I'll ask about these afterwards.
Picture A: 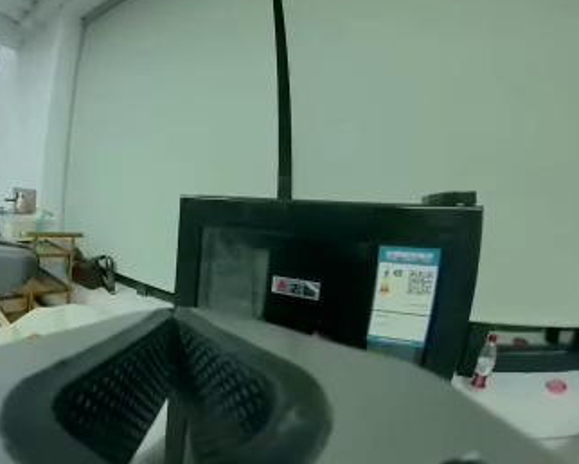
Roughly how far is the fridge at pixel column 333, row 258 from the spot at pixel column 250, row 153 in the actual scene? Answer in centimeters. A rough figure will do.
95

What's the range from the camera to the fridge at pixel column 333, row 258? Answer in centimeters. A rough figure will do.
33

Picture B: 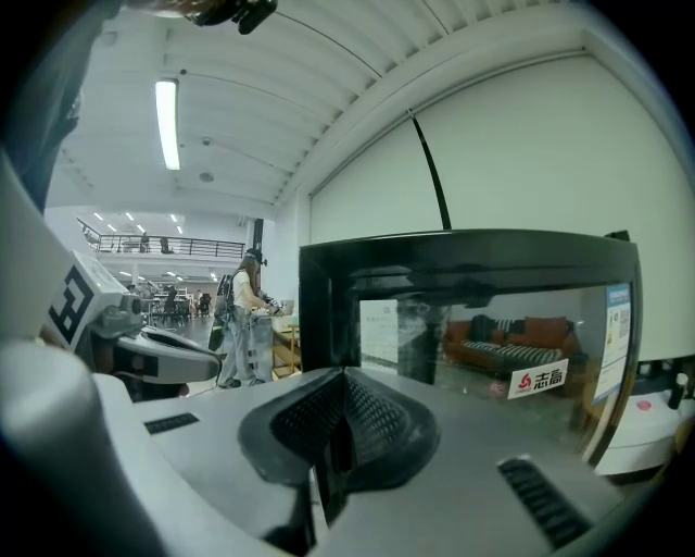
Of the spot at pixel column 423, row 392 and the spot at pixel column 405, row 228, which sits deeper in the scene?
spot at pixel column 405, row 228

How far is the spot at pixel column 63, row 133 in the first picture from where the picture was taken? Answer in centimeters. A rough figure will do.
148

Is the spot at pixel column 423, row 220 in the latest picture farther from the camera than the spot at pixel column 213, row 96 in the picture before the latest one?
no

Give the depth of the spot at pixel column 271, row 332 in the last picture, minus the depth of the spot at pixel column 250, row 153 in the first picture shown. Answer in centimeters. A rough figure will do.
61

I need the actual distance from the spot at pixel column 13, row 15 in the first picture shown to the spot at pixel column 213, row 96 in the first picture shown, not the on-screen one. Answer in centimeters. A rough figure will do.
258

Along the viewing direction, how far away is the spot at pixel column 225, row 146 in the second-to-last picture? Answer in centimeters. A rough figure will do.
120

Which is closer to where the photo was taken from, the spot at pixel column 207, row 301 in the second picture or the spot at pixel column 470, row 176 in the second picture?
spot at pixel column 470, row 176 in the second picture

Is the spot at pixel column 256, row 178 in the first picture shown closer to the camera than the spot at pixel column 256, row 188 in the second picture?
yes

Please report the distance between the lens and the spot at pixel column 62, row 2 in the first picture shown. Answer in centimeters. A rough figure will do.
114

